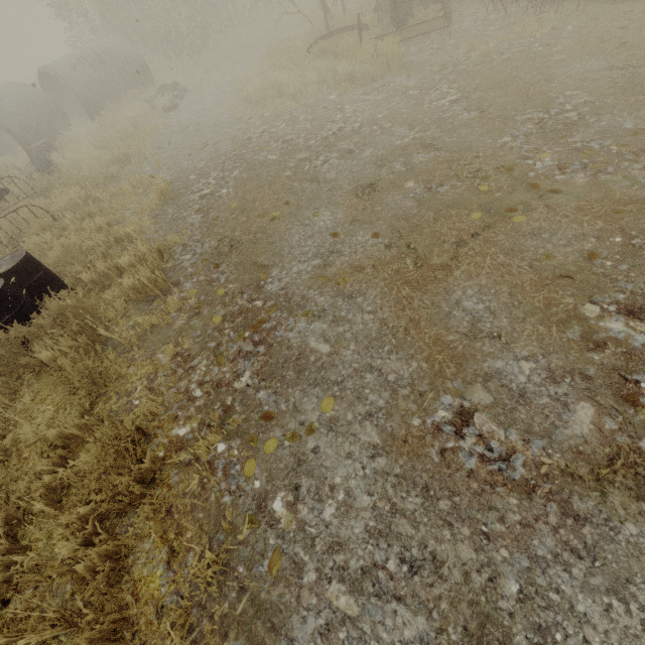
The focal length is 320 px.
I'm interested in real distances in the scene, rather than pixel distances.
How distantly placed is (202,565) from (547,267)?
3.73 meters

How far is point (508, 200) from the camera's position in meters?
3.80

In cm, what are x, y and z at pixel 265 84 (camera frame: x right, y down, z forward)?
(-161, -673, 911)

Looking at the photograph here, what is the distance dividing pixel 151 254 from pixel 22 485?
3180mm

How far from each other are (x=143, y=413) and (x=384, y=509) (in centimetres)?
242

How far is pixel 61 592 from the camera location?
2.39 meters

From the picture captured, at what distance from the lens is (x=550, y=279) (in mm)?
2959

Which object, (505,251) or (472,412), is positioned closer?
(472,412)

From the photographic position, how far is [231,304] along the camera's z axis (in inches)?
156

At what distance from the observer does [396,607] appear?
1855 millimetres

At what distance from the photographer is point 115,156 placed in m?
8.95

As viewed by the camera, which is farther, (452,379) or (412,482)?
(452,379)

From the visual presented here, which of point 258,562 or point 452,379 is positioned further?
point 452,379

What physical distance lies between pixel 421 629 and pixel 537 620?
60 centimetres

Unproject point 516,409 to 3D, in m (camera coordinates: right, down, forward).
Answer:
(1.41, 0.63, 2.34)

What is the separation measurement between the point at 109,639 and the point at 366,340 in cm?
277

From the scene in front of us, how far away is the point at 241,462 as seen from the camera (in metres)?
2.65

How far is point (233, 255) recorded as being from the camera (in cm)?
464

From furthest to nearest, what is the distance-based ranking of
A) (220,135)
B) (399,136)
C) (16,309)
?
(220,135) → (399,136) → (16,309)

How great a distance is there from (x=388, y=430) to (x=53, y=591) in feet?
9.13

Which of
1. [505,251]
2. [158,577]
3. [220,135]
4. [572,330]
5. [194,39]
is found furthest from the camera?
[194,39]

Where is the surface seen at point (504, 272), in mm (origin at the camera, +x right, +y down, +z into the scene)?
(1778, -488, 3152)

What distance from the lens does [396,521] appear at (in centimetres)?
211
